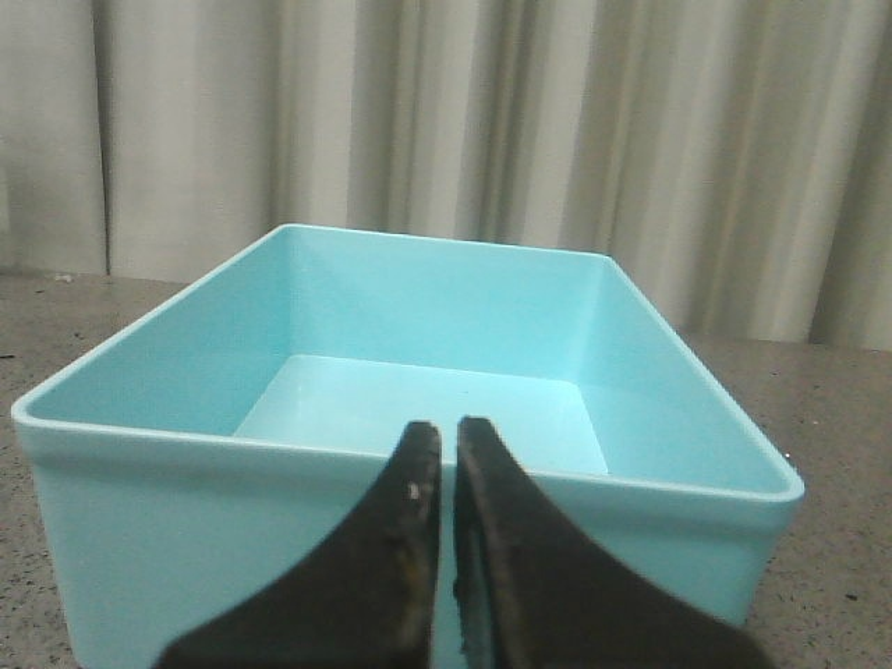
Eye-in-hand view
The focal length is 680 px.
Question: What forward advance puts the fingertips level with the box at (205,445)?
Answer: approximately 8 centimeters

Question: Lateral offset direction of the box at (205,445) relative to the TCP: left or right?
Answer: left

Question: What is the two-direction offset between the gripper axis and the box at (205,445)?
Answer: left by 7 centimeters, down by 4 centimeters

